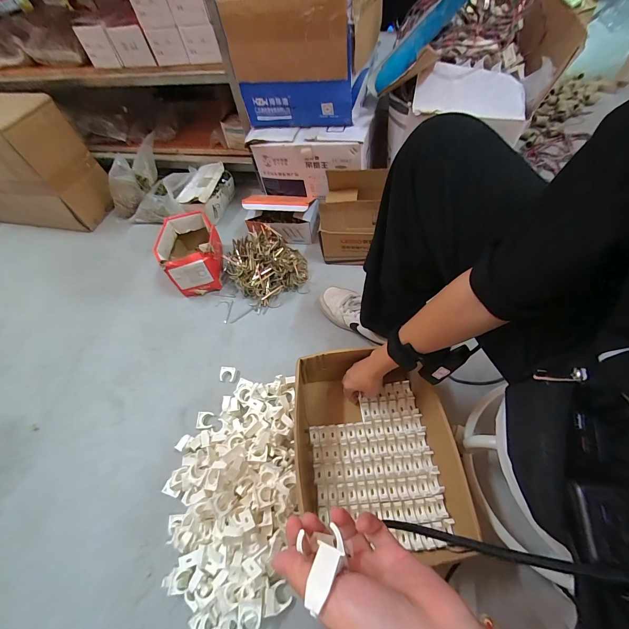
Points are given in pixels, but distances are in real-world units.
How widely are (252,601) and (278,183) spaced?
2.891 ft

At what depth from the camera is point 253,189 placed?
104.3 cm

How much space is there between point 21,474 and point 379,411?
2.298 ft

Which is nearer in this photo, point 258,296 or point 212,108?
point 258,296

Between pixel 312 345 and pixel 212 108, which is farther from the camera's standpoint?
pixel 212 108

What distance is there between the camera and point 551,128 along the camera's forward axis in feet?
3.093

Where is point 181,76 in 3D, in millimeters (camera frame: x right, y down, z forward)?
(-329, -589, 753)

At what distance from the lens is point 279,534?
47.9cm

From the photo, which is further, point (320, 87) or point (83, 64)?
point (83, 64)

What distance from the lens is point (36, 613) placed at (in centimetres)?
47.5

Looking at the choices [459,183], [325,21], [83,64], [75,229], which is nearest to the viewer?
[459,183]

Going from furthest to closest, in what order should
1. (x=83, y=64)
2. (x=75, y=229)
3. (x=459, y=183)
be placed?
(x=75, y=229) → (x=83, y=64) → (x=459, y=183)

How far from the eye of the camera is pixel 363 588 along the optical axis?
6.51 inches

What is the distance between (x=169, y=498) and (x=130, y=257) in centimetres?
67.4

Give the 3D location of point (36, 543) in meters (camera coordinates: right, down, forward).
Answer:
(-0.479, 0.394, 0.525)

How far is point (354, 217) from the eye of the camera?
67.9 centimetres

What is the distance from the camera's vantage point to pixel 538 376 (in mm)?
280

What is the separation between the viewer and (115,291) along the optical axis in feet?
2.747

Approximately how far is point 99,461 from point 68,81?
0.971m

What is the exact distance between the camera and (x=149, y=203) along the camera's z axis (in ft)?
3.108

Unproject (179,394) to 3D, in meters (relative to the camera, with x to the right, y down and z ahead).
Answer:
(-0.292, 0.174, 0.659)

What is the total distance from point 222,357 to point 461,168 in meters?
0.580

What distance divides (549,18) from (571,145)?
13.40 inches
